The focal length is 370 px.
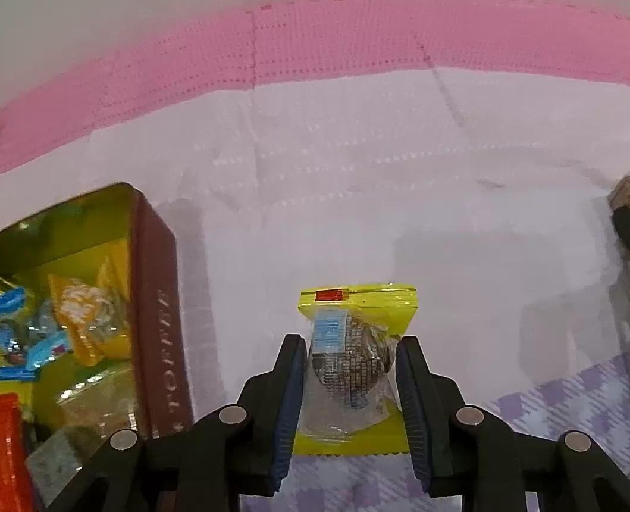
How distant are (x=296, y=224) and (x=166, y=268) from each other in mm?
76

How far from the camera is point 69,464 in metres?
0.14

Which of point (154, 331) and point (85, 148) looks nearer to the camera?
point (154, 331)

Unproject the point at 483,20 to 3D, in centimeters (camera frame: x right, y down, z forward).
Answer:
(16.6, -24.0, 28.6)

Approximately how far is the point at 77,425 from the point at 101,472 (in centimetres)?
12.2

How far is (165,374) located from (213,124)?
0.18m

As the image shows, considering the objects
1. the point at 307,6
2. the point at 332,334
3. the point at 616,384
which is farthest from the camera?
the point at 307,6

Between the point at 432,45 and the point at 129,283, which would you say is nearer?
the point at 129,283

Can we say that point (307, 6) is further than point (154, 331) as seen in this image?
Yes

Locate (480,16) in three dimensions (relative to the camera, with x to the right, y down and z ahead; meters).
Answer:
(0.165, -0.247, 0.289)

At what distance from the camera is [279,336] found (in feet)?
0.58

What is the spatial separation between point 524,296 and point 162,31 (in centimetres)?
41.9

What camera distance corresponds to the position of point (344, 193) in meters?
0.21

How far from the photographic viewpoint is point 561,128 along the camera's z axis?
22.0cm

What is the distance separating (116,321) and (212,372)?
0.05 metres

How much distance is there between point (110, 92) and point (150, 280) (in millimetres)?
246

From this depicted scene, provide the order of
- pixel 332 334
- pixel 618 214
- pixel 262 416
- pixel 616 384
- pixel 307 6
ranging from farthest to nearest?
pixel 307 6, pixel 618 214, pixel 616 384, pixel 332 334, pixel 262 416

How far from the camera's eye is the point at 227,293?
19.1cm

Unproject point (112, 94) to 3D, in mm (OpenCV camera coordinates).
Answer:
(-199, -153, 289)

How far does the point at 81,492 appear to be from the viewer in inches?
1.97

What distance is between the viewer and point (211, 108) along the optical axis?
25.7 cm

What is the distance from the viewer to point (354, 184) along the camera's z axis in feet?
0.70

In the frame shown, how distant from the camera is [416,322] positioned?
0.17m
